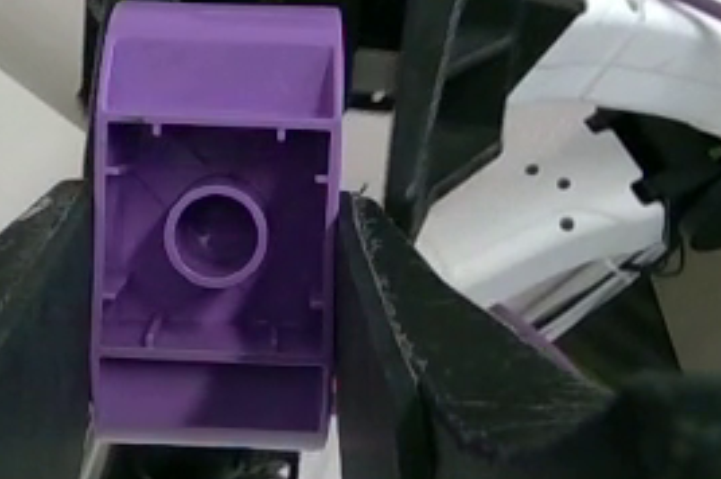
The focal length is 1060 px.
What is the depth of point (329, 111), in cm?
13.8
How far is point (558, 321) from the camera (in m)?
0.812
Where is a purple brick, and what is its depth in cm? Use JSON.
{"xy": [221, 100], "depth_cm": 13.9}
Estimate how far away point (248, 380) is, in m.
0.143
